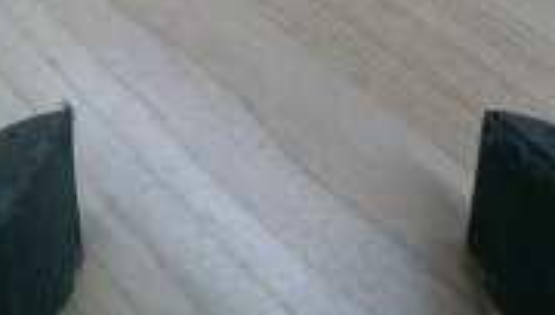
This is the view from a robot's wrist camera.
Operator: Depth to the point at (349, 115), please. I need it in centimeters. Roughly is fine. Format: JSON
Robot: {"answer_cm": 12}
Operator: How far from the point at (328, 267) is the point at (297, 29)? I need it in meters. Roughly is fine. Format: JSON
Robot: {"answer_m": 0.05}
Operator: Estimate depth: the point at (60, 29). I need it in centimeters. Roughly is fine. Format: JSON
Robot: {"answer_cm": 12}
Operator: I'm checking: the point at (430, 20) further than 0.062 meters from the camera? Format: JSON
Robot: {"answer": true}
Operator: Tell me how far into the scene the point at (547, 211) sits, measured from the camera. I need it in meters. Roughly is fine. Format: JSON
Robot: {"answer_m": 0.08}
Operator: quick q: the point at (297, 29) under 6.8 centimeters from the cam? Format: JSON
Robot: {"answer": false}
